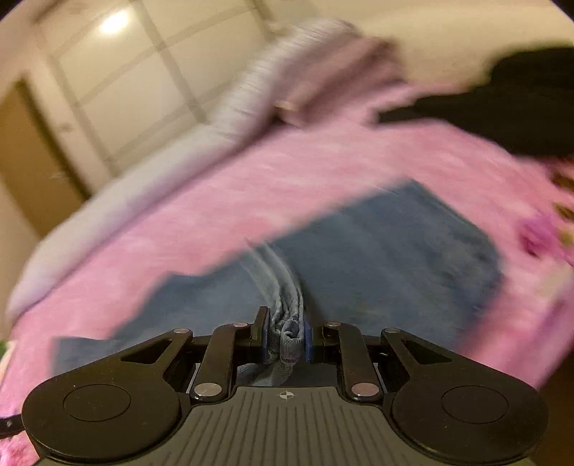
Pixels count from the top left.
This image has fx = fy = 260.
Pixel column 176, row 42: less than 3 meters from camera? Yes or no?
Yes.

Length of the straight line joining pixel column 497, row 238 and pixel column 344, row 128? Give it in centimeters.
approx 49.8 centimeters

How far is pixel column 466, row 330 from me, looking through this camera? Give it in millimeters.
Maybe 133 millimeters.

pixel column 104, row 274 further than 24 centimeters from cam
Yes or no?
Yes.

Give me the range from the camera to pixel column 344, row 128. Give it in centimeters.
The depth is 59.3 centimeters.

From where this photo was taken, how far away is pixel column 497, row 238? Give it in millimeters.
I'd say 187 millimeters.

